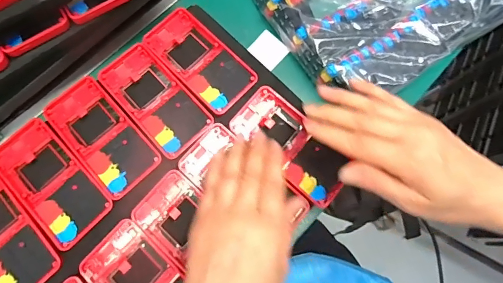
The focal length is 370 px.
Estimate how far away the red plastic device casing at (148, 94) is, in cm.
39.3
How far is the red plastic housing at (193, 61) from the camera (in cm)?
40.6
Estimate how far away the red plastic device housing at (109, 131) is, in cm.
37.7
